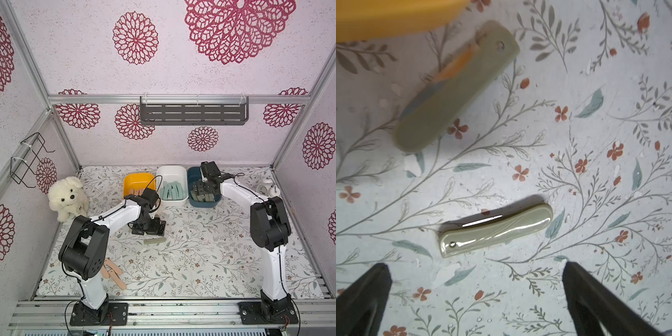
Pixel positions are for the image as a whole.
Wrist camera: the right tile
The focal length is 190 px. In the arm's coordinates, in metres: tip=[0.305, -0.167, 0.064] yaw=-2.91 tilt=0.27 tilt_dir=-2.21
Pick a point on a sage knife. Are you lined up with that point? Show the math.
Sage knife: pixel (496, 229)
Where the gripper would land: (466, 212)
Error right in the image ≈ 0.024 m
Error up in the image ≈ -0.018 m
Image right, in the arm's axes = (cos(yaw), sin(yaw)) = (cos(-2.91), sin(-2.91)) = (-0.973, -0.230)
Image up, in the arm's axes = (-sin(yaw), cos(yaw)) = (0.230, -0.973)
Move = error right × image right + error up × image up = 0.024 × (-0.973, -0.230) + (-0.018) × (0.230, -0.973) = (-0.027, 0.012) m
New position = tip + move = (0.305, -0.167) + (-0.027, 0.012) = (0.278, -0.155) m
Length of the move = √((-0.027)² + 0.012²) = 0.030 m
Lined up (within 0.02 m)? 0.030 ≥ 0.02, so no
